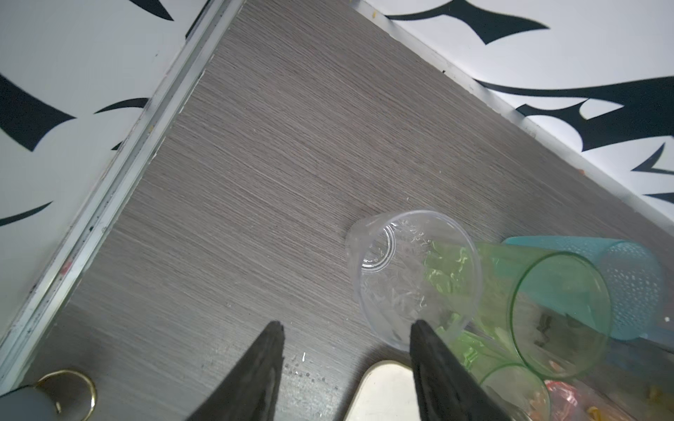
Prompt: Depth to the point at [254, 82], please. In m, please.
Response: roughly 0.270 meters

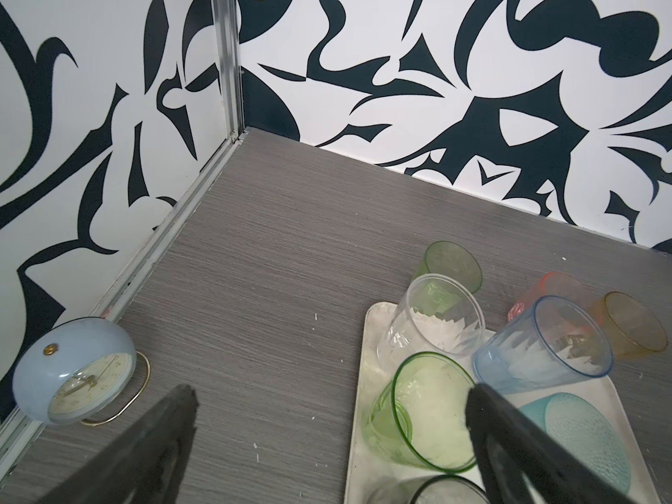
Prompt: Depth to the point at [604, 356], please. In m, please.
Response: roughly 0.297 meters

